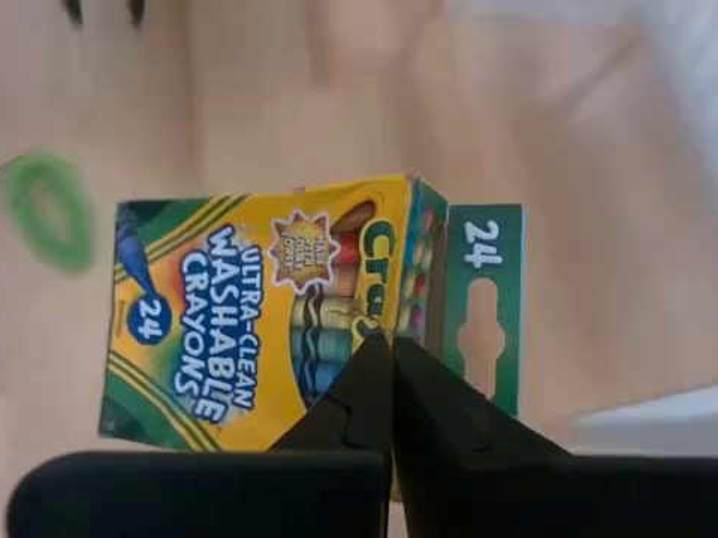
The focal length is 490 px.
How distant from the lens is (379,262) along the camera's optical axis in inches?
4.54

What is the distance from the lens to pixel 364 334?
0.371 feet

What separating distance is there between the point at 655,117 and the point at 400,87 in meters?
0.203

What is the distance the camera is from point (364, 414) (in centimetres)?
6.8

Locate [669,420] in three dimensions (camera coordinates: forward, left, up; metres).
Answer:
(0.285, -0.183, -0.089)

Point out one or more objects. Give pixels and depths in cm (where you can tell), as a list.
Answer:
- box (265,305): 12.3 cm
- blurred green band (47,211)

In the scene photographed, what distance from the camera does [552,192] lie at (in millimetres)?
315

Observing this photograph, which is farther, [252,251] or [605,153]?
[605,153]

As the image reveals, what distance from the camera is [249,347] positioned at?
0.401ft

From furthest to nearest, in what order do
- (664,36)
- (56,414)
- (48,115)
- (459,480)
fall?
(664,36) → (48,115) → (56,414) → (459,480)

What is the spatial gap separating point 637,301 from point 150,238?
292 mm

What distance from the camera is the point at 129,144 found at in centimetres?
24.9

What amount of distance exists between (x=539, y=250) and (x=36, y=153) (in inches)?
11.05

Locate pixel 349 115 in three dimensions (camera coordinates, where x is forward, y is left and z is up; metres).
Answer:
(0.290, 0.006, 0.092)

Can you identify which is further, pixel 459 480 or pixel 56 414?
pixel 56 414

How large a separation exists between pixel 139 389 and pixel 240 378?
31 millimetres

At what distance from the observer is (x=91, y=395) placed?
210 millimetres

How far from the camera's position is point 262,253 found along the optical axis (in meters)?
0.126
